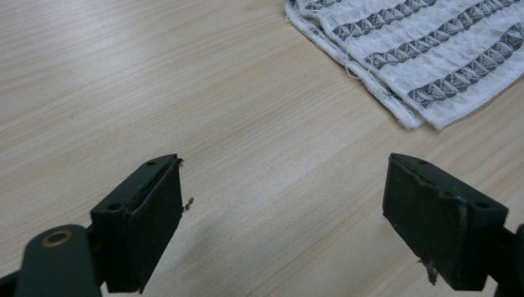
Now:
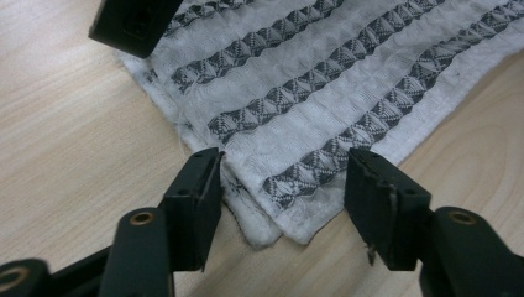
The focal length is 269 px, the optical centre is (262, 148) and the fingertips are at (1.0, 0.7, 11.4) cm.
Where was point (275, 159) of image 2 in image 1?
[414, 81]
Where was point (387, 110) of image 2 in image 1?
[486, 61]
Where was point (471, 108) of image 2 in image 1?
out of view
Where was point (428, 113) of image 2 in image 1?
[515, 65]
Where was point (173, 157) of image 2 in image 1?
[340, 75]
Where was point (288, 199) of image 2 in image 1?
[426, 103]
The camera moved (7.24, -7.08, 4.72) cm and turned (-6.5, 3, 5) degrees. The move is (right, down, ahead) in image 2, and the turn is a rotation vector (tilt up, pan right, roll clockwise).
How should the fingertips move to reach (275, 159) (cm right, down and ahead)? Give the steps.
Same point in image 1: (414, 81)
Lens distortion: small
With the camera's turn undone = (414, 81) rotated by (6.5, -3, -5) degrees = (394, 37)
Parallax in y = 37 - 159 = -122 px
Pixels from centre = 37 - 148 = -111 px
Depth = (focal length × move down - pixels from centre × move ahead) / parallax = (269 × (-7.08) - (-111) × 4.72) / (-122) = (-1904.52 - (-523.92)) / (-122) = -1380.6 / (-122) = 11.3 cm
Right of the camera = (x - centre x) × depth / focal length = (275 - 262) × 11.3 / 269 = 0.5 cm
Down from the camera = (y - centre y) × depth / focal length = (159 - 148) × 11.3 / 269 = 0.5 cm
From the fingertips = (right, down, depth) - fingertips = (0.5, 0.5, 11.3) - (1.0, 0.7, 11.4) = (-0.5, -0.2, -0.1) cm
Between the fingers? yes
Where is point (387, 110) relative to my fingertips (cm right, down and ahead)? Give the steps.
Same point in image 1: (486, 61)
Lens distortion: small
With the camera's turn undone = (486, 61) rotated by (6.5, -3, -5) degrees = (463, 11)
Parallax in y = 11 - 110 = -99 px
Pixels from centre = 11 - 148 = -137 px
Depth = (focal length × move down - pixels from centre × move ahead) / parallax = (269 × (-7.08) - (-137) × 4.72) / (-99) = (-1904.52 - (-646.64)) / (-99) = -1257.88 / (-99) = 12.7 cm
Right of the camera = (x - centre x) × depth / focal length = (387 - 262) × 12.7 / 269 = 5.9 cm
Down from the camera = (y - centre y) × depth / focal length = (110 - 148) × 12.7 / 269 = -1.8 cm
From the fingertips = (right, down, depth) - fingertips = (5.9, -1.8, 12.7) - (1.0, 0.7, 11.4) = (4.9, -2.5, 1.3) cm
Between the fingers? no
